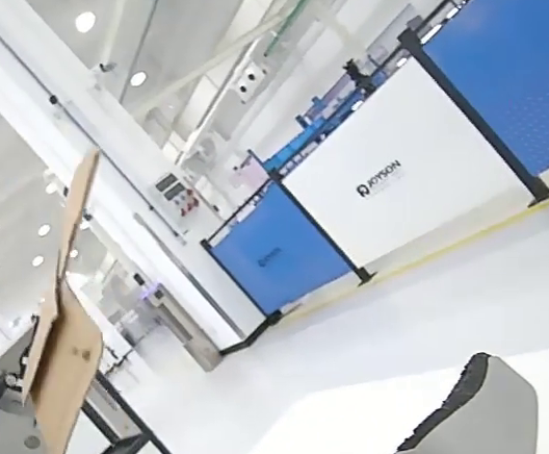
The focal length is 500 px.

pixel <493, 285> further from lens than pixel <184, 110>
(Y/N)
N.
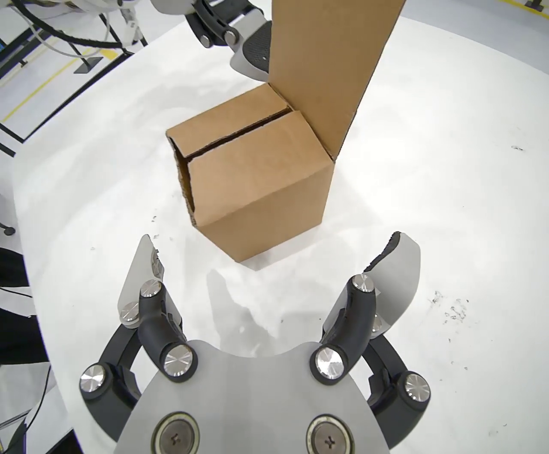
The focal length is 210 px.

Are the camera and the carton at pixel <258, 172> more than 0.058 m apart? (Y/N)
Y.
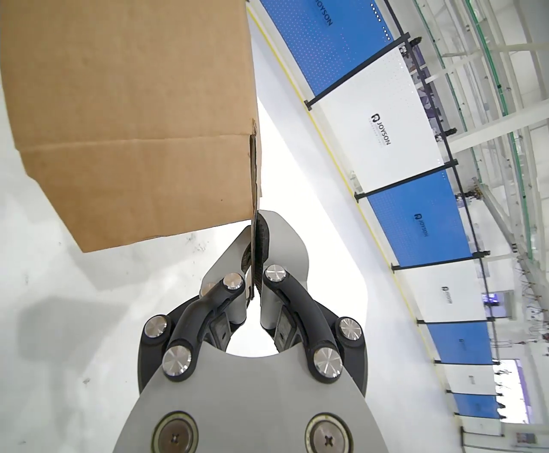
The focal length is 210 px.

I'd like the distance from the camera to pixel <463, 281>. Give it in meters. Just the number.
2.95
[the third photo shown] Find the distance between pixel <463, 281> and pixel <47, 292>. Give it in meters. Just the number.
4.33
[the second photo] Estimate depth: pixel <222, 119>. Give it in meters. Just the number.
0.13
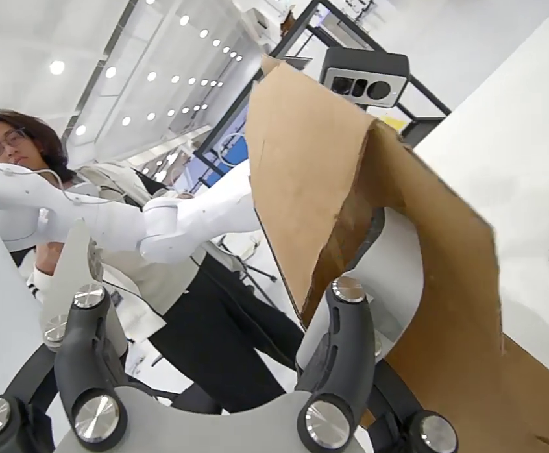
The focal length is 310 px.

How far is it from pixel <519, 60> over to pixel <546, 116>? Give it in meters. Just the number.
0.19
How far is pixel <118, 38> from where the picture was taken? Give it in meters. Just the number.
3.61
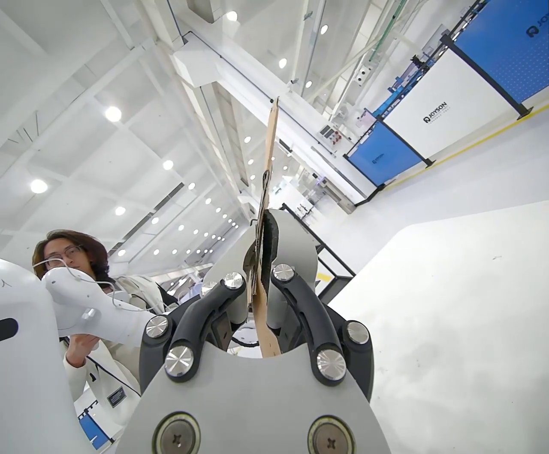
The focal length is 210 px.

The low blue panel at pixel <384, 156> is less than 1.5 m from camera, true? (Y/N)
N.
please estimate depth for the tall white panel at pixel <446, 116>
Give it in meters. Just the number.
2.38
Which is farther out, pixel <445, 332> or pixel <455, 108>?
pixel <455, 108>
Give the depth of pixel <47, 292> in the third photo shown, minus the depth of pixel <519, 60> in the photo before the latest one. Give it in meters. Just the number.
-0.38
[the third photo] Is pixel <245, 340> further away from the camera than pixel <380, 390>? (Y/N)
N.
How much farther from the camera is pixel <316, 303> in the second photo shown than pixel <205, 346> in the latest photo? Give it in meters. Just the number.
0.09
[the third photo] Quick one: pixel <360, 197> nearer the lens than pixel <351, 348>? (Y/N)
N.
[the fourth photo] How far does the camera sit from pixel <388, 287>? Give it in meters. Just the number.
0.09
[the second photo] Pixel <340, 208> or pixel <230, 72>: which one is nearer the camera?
pixel <340, 208>
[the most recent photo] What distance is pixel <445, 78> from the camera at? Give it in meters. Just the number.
2.12
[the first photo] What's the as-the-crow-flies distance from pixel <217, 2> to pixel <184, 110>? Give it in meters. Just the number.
1.07
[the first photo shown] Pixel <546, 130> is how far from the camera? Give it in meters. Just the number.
2.94
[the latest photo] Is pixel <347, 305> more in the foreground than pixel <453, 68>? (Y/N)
Y.
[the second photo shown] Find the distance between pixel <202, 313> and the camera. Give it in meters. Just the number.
0.17
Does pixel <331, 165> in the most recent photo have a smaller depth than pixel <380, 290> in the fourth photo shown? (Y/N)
N.
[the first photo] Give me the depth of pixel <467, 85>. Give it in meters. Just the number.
3.02
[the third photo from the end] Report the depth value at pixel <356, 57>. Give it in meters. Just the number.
2.13
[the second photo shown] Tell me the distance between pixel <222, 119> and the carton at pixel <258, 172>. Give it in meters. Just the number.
0.05
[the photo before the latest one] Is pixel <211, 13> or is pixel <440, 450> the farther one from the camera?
pixel <211, 13>
